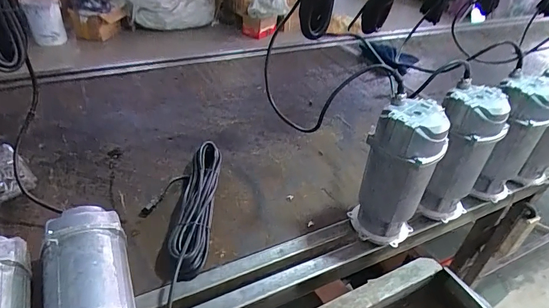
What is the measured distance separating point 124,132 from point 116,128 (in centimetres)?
3.6

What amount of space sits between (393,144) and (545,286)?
1.632m

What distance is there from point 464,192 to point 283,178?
16.82 inches

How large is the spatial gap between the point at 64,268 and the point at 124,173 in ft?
1.353

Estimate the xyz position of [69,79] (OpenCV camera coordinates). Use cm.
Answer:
(-75.2, -27.2, 134.7)

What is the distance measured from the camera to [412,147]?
633 mm

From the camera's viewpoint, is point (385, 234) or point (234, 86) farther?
point (234, 86)

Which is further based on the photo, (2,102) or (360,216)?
(2,102)

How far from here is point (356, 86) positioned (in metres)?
1.320

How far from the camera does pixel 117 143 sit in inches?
41.92

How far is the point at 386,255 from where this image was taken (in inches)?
31.86

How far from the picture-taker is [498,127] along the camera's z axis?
71.4 cm

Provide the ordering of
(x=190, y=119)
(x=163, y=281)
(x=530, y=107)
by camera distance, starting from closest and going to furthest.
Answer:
(x=163, y=281) → (x=530, y=107) → (x=190, y=119)

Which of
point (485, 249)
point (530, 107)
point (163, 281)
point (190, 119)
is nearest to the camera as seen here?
point (163, 281)

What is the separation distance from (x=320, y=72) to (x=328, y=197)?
68.7cm

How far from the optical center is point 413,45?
181.7cm

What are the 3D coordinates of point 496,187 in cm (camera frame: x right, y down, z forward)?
(55.7, 8.3, 92.1)

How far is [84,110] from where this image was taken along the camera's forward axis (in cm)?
121.0

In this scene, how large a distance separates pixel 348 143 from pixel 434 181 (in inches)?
13.74

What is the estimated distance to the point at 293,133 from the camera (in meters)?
1.125

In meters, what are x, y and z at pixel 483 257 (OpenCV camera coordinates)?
(0.720, 0.356, 1.263)

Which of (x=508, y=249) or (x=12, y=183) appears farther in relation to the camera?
(x=508, y=249)

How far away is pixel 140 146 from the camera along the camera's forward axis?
1041 millimetres
